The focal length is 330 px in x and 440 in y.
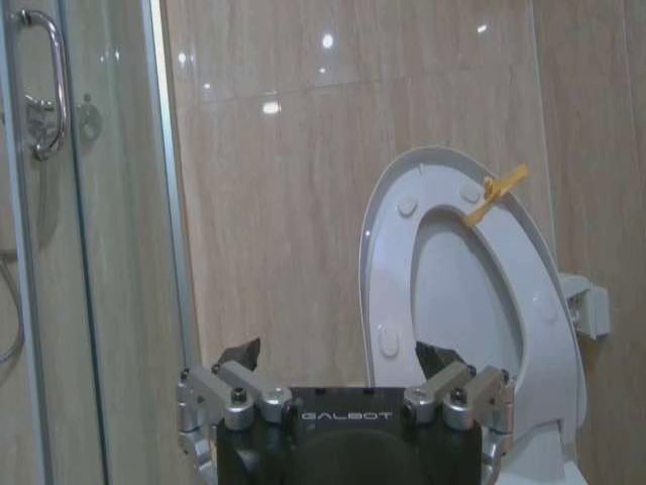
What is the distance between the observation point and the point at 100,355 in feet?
1.734

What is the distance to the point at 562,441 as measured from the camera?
599 mm

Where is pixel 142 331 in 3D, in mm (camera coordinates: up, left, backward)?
(-132, 379, -686)

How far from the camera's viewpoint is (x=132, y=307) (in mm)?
655

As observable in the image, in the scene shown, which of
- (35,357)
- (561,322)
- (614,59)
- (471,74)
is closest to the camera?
(35,357)

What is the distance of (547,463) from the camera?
0.595 m

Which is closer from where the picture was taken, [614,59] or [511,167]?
[614,59]

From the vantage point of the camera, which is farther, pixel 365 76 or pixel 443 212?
pixel 365 76

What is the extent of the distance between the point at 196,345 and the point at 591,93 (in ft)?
3.753

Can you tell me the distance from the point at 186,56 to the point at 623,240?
46.28 inches

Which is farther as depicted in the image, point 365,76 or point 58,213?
point 365,76

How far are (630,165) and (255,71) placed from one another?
941mm

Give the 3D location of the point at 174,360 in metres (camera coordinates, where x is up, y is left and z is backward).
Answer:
(-0.212, 0.376, -0.823)

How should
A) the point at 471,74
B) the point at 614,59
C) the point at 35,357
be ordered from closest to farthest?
the point at 35,357 → the point at 614,59 → the point at 471,74

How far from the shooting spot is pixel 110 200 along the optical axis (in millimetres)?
602

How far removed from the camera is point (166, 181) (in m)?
0.852

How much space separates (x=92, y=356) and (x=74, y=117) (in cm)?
28.1

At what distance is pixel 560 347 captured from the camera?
0.580 metres

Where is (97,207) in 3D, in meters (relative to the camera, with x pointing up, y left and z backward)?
(0.052, 0.392, -0.566)

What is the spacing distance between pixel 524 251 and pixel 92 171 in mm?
790

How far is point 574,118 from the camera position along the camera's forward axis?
34.35 inches

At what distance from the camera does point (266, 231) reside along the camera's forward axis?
36.07 inches

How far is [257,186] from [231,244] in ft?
0.460
